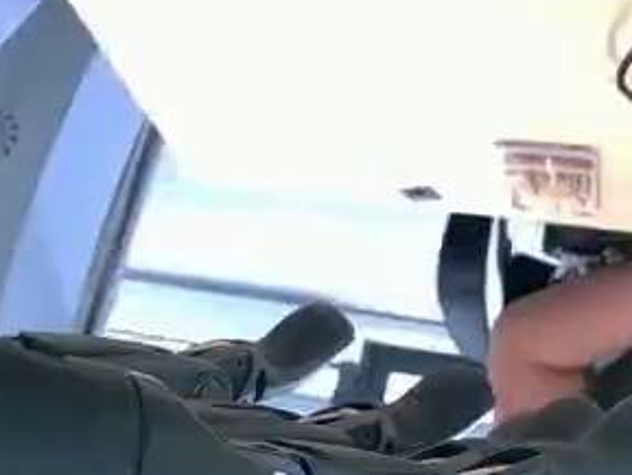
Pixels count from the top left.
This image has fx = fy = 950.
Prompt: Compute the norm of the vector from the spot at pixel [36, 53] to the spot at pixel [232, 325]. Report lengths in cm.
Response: About 184.8 centimetres, straight-line.

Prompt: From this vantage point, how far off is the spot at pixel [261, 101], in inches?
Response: The camera is 22.3 inches from the spot at pixel [261, 101].

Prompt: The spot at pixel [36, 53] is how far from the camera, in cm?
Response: 135.7 centimetres from the camera.

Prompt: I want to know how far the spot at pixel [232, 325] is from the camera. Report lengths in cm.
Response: It's about 312.1 centimetres away.

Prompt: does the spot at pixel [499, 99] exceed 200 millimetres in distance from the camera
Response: Yep.

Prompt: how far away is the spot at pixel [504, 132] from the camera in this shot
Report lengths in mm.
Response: Somewhere near 538 millimetres.

